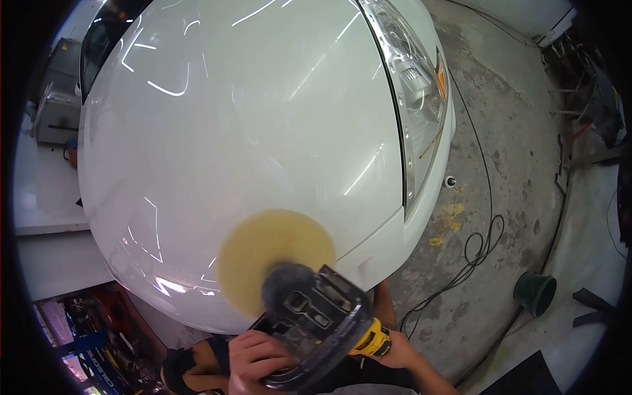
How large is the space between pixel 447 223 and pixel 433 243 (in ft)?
0.469

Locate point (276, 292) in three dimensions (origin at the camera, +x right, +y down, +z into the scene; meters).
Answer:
(-0.061, 0.120, 0.226)

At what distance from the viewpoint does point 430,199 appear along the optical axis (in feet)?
1.497

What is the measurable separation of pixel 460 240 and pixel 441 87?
1.005 meters

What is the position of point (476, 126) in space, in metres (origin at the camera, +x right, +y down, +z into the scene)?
(1.000, -0.461, 1.006)

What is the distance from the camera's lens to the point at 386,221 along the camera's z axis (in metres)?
0.407

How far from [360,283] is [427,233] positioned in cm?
71.9

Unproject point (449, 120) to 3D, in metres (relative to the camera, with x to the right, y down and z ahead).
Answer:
(0.318, -0.194, 0.421)

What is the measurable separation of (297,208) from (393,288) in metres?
0.964

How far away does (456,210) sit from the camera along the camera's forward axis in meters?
1.013

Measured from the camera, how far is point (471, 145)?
1.003 meters

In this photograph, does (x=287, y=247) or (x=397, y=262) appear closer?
(x=287, y=247)

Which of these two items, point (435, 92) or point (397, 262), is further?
point (397, 262)

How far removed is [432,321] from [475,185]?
916 millimetres

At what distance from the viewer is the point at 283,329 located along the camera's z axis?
0.770ft

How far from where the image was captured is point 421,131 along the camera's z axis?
425 millimetres

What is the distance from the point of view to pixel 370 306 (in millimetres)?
186

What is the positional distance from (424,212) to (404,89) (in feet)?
0.977

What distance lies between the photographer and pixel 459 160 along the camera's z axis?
3.337 ft

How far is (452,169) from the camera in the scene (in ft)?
3.354
